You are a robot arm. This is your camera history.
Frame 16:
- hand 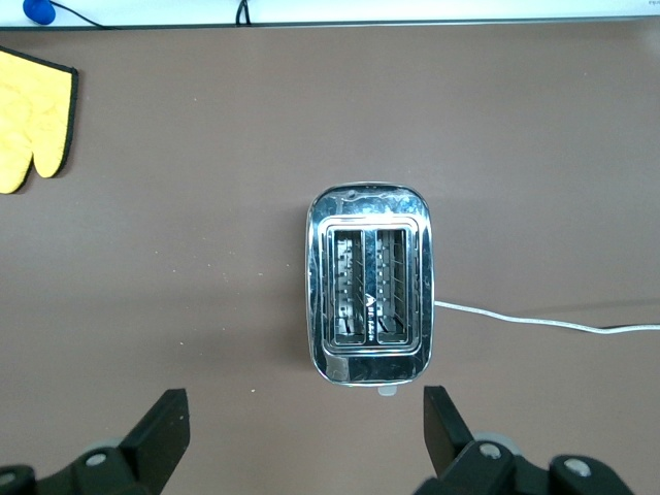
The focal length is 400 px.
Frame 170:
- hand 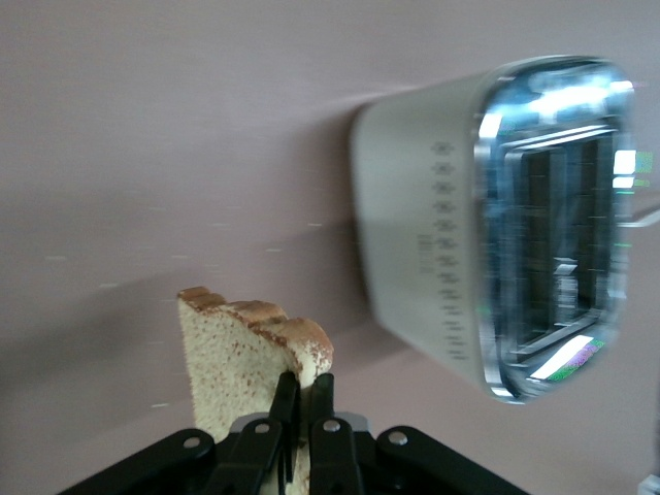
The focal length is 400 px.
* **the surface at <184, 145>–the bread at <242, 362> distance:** 0.21 m
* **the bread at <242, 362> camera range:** 0.18 m
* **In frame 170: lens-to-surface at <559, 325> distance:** 0.31 m
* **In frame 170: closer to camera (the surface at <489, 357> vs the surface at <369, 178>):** the surface at <489, 357>
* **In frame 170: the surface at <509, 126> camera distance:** 0.24 m
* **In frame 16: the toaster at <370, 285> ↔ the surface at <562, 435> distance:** 0.47 m
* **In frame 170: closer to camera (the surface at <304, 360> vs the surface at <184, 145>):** the surface at <304, 360>
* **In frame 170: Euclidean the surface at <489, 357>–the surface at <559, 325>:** 0.08 m
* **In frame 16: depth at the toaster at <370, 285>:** 0.48 m
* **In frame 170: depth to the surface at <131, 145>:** 0.31 m
